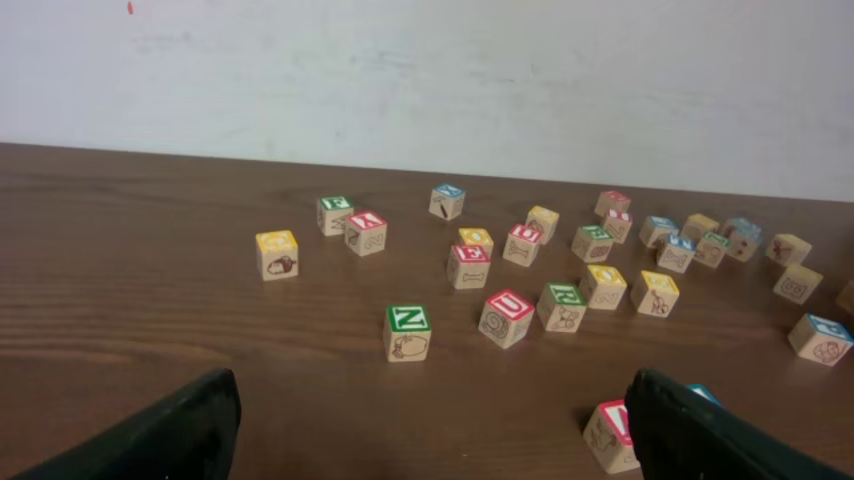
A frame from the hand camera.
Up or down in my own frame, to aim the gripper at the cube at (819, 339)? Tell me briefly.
Move down.

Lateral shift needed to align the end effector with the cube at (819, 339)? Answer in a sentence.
The TCP must translate sideways to align with the cube at (819, 339), by 14 in to the right.

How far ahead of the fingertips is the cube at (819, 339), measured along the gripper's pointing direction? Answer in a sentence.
The gripper's remaining advance to be level with the cube at (819, 339) is 9 in.

